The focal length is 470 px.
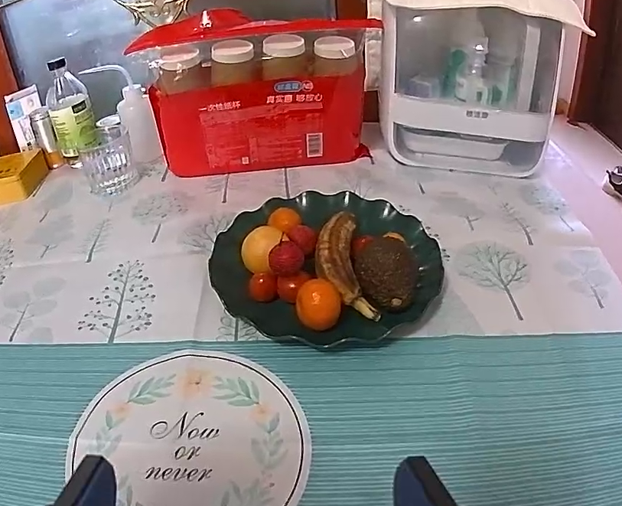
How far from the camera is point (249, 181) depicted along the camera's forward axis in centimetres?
65.8

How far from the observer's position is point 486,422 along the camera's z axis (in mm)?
355

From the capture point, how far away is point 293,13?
0.740 m

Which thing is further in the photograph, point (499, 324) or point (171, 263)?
point (171, 263)

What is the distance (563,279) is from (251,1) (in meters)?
0.639

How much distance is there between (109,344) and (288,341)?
7.00 inches

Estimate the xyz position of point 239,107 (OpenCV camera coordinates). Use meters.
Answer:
(-0.090, -0.197, 0.601)

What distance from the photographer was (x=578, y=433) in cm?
34.1

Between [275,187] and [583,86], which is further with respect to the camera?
[583,86]

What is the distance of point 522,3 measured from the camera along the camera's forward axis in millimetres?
511

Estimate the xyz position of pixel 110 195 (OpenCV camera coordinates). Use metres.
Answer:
(-0.294, -0.094, 0.652)

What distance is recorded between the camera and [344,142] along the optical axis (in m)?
0.670

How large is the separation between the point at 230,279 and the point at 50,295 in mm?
222

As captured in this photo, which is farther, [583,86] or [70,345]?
[583,86]

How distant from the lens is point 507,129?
0.609 meters

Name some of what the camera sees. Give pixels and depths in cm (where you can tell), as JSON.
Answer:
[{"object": "dark green scalloped plate", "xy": [420, 263]}, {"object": "desk", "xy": [519, 409], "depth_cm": 36.5}]

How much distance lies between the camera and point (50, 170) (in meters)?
0.745

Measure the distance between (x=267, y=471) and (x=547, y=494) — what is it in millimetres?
227
